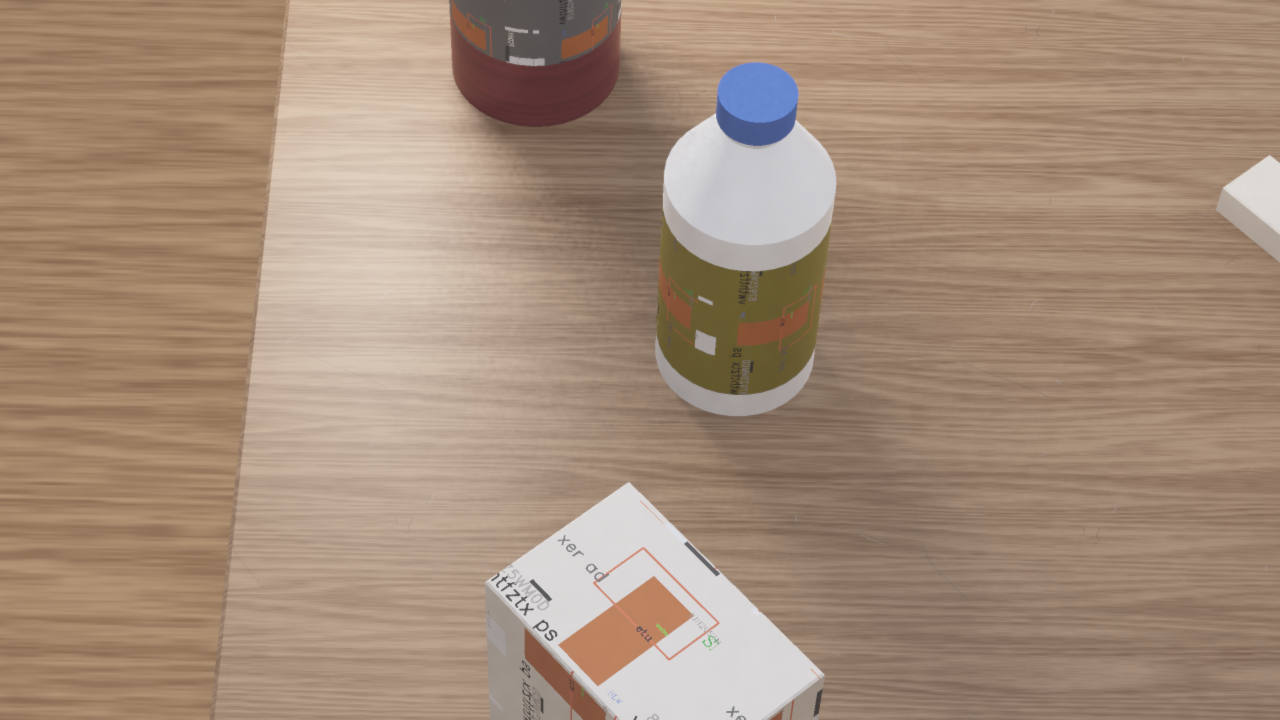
Tell me the distance from the viewpoint to the bottle located at column 743, row 249. Use centimeters.
Answer: 102.9cm.
Can you estimate how far the bottle located at column 743, row 249 is from the surface at column 483, row 83 (centimeters)?
Answer: 21.4cm.
Tell me how far into the scene the surface at column 738, row 413 sits, measured from the camera. Use centimeters.
Answer: 111.5cm.
If I'm looking through this camera, how far away is the surface at column 1244, row 706 (centimeters)?
Answer: 104.1cm.
Give the 3D distance separating the surface at column 1244, row 706 and the surface at column 1095, row 332. Use centimeters.
Answer: 18.3cm.
distance from camera to the surface at column 851, row 128 (centimeters)?
Answer: 121.2cm.
Please give distance of the surface at column 758, row 206 from the surface at column 1257, row 452. Use centimeters.
Answer: 24.7cm.
What is the range offset of the surface at column 483, row 83 behind the surface at column 758, row 206 (centimeters)?
Answer: 17.4cm.
